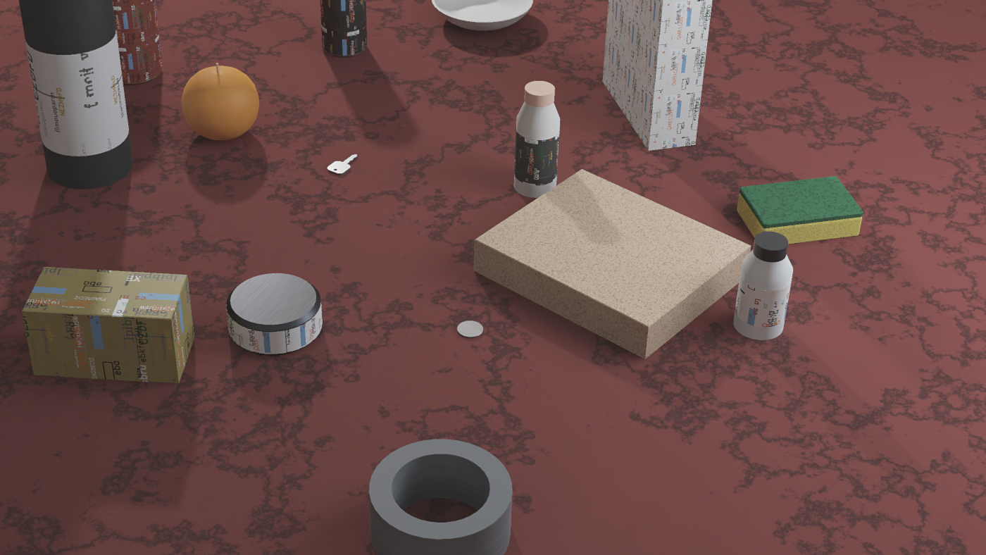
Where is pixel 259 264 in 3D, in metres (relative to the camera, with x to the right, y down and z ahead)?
(-0.225, -0.013, 1.540)

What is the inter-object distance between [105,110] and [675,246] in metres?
0.58

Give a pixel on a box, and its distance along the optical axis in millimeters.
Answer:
(109, 325), 1359 millimeters

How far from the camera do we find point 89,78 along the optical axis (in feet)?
5.14

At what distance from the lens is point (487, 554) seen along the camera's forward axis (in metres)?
1.22

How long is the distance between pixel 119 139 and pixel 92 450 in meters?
0.42

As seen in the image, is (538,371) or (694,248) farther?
(694,248)

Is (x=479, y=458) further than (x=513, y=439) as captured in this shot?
No

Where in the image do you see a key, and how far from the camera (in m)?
[341, 166], 1.680 m

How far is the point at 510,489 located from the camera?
4.034 ft

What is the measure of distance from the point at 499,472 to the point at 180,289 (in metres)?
0.34

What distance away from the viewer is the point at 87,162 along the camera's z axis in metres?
1.62

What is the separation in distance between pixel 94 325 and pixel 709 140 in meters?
0.72

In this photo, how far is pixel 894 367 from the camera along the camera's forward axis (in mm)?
1438

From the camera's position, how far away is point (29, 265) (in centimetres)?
153.0

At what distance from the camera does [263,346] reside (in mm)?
1419

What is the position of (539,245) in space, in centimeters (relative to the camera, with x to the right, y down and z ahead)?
(4.4, -3.0, 151.2)

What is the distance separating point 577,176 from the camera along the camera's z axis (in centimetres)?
161.1

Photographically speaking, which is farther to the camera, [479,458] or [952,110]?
[952,110]
